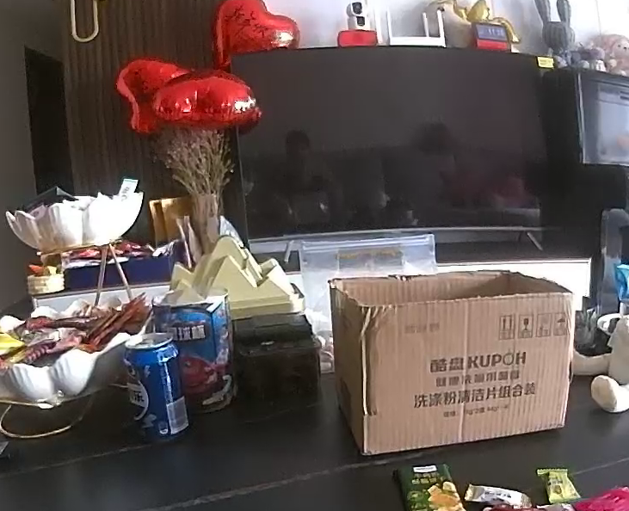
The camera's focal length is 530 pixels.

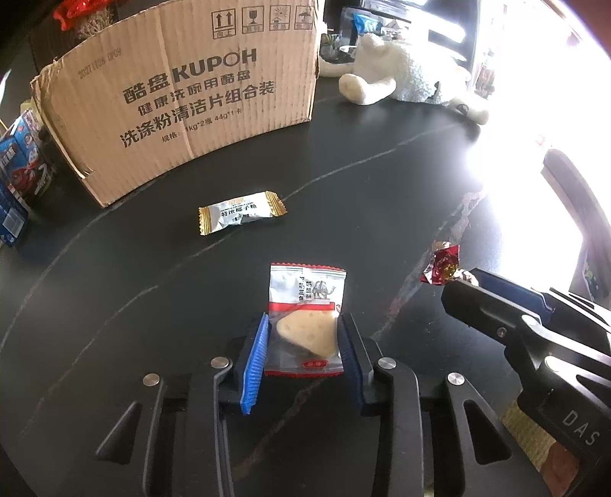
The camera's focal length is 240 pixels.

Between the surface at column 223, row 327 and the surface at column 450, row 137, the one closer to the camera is the surface at column 223, row 327.
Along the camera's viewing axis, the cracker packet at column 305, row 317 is 0.4 ft out.
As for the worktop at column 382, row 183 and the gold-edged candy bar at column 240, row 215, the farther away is the worktop.
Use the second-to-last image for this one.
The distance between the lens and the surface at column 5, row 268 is 10.3 ft.
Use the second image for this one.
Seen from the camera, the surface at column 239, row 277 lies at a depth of 0.5 ft.
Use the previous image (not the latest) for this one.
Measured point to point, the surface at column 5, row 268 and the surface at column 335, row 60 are 8.5 ft apart.
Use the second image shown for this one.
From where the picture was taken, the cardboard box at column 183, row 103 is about 0.4 ft away.
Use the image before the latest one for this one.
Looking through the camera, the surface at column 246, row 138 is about 6.2 ft away.
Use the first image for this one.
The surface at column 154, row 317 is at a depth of 2.0 ft.
